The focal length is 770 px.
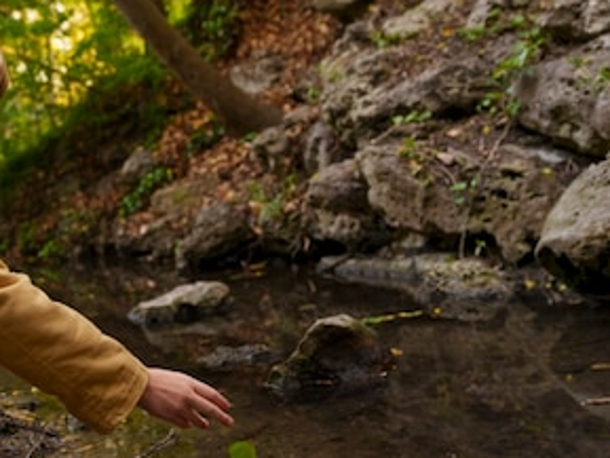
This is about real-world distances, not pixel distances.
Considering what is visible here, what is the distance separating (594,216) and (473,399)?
166cm

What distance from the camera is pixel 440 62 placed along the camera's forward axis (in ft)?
21.7

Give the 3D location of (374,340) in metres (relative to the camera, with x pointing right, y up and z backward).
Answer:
(0.30, -0.50, -3.48)

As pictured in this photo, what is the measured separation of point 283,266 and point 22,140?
6.19 m

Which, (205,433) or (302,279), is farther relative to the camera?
(302,279)

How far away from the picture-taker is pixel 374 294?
509cm

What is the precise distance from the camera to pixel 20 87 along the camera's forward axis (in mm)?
9693

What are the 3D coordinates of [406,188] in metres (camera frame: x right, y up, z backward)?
(0.71, 0.29, -5.65)

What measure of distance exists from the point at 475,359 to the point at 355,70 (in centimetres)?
414

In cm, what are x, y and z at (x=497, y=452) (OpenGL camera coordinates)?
(59, -70, -246)

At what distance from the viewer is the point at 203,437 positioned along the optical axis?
2.68 meters

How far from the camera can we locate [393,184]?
5703 mm

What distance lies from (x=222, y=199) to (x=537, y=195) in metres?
3.41

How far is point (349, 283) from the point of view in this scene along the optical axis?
556 centimetres

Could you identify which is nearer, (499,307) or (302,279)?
(499,307)

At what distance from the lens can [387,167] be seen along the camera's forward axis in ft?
19.0

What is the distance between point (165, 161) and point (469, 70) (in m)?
4.10

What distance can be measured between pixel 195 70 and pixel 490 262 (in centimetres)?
394

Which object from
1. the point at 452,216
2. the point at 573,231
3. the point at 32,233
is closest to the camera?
the point at 573,231

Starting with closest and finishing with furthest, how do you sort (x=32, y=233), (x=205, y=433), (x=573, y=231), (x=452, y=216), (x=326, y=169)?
(x=205, y=433)
(x=573, y=231)
(x=452, y=216)
(x=326, y=169)
(x=32, y=233)

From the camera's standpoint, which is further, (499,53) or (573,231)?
(499,53)

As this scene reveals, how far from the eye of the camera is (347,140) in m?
6.78

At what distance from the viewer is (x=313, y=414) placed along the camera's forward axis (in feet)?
9.51
